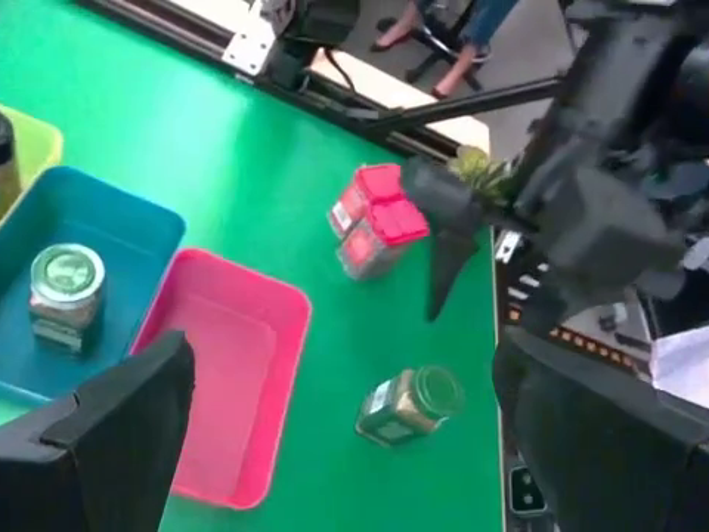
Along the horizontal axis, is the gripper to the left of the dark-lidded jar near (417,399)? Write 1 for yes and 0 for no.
1
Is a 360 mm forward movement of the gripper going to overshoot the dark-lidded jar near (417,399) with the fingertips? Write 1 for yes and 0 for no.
1
